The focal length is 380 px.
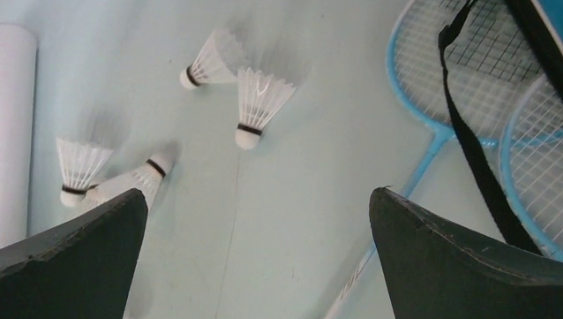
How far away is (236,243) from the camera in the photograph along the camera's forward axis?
37.3cm

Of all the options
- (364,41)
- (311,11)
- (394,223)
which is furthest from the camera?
(311,11)

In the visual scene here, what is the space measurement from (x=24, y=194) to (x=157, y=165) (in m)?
0.196

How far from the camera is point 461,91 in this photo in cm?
35.5

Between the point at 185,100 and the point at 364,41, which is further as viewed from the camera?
the point at 185,100

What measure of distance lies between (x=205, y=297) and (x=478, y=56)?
34.4 centimetres

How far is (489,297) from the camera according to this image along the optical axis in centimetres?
7.4

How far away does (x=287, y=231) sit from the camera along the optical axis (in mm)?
364

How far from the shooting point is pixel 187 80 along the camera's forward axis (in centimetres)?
43.6

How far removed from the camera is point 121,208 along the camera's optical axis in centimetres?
12.0

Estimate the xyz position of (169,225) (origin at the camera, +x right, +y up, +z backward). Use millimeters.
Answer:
(-120, -71, -401)

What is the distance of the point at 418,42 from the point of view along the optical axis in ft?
1.266

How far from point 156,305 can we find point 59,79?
1.206ft

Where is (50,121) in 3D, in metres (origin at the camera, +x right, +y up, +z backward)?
(-0.324, 0.053, -0.509)

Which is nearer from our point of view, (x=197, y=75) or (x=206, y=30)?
(x=197, y=75)

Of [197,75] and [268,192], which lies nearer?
[268,192]

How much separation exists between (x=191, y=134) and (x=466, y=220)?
289mm

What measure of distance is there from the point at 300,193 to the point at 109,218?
27.1cm

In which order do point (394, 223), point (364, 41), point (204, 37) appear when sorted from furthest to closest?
point (204, 37), point (364, 41), point (394, 223)

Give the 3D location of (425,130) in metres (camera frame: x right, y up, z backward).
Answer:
(0.133, 0.027, -0.360)

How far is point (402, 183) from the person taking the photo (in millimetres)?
349

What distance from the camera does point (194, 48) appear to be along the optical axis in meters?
0.480

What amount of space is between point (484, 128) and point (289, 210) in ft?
0.615
